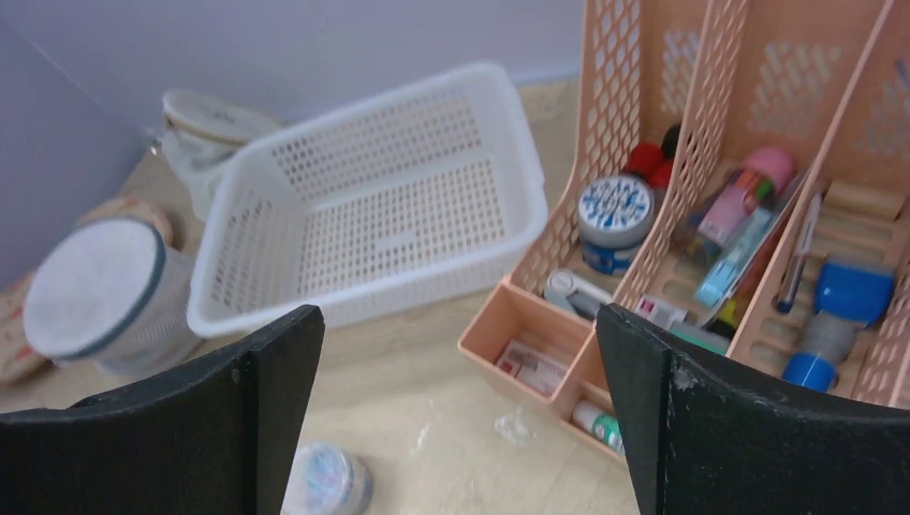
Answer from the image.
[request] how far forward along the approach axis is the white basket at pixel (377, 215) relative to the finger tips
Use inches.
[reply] Approximately 12.7 inches
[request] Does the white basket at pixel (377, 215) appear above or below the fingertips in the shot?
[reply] Above
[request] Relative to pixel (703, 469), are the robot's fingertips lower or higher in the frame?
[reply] Higher
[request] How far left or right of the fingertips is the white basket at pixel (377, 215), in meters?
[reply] 0.104 meters to the left
